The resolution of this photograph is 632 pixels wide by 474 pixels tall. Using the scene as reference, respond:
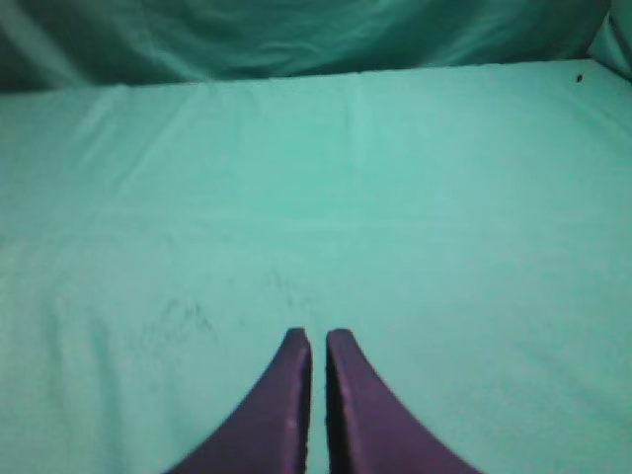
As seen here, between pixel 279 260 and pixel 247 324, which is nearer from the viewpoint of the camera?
pixel 247 324

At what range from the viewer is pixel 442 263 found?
34.3 centimetres

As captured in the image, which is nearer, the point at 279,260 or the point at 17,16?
the point at 279,260

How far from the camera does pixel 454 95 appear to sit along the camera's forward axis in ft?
1.840

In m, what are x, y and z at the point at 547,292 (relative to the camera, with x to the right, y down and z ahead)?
(0.146, 0.047, 0.312)

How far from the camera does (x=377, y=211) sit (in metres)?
0.399

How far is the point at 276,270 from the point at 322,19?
42.6cm

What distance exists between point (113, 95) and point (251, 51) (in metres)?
0.206

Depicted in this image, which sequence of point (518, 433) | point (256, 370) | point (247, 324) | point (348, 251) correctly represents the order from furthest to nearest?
1. point (348, 251)
2. point (247, 324)
3. point (256, 370)
4. point (518, 433)

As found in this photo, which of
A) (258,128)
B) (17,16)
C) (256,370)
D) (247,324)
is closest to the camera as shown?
(256,370)

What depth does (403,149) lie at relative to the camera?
0.475 metres

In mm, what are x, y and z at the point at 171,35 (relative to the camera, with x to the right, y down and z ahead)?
(-213, -267, 707)

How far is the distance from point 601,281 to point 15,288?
0.418 meters

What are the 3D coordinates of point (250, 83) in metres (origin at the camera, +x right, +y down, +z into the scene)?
(-0.093, -0.187, 0.667)

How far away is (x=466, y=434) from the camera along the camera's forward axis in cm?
24.5

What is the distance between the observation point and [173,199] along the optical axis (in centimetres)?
45.0

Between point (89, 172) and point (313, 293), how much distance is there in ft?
1.034

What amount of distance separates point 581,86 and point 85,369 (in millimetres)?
554

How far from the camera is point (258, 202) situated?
0.429m

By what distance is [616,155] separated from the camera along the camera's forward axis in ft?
1.402

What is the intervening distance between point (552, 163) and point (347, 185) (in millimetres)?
181

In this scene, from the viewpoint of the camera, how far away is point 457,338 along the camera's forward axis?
0.953 ft

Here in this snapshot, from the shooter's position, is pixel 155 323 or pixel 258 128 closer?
pixel 155 323
